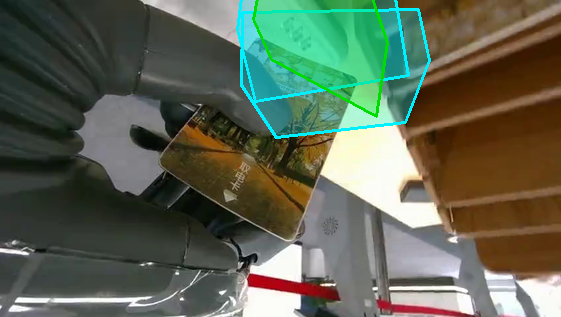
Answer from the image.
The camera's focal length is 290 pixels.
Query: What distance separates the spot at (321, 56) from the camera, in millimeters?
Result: It's roughly 164 millimeters from the lens.
